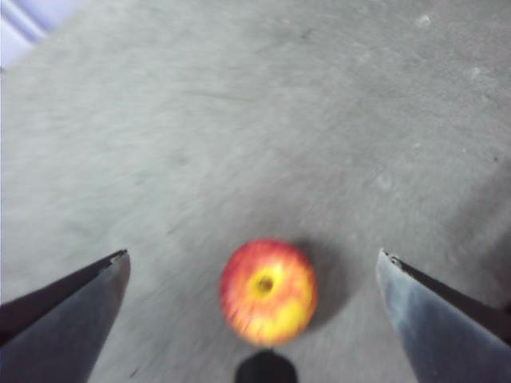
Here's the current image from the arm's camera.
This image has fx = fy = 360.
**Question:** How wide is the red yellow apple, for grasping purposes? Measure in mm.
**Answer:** approx. 67 millimeters

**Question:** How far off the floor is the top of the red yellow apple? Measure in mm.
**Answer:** approx. 62 millimeters

